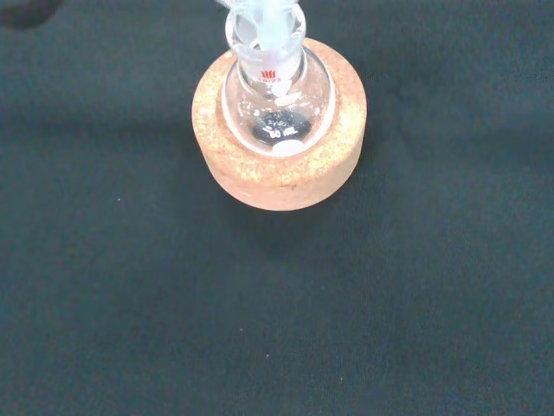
**Question:** What's the depth to pixel (362, 78)? Give it in mm. Roughly is fine.
**Answer:** about 273mm

**Question:** Camera-to-flask bulb @ (277, 108) range? Give it in mm. Roughly is fine.
**Answer:** about 219mm

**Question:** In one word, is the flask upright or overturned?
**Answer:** Upright

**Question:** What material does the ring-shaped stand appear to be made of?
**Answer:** The stand appears to be made of cork.

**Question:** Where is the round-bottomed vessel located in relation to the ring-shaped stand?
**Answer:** The vessel is resting in the ring-shaped stand.

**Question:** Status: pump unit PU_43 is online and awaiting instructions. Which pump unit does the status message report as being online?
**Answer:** Pump unit PU_43

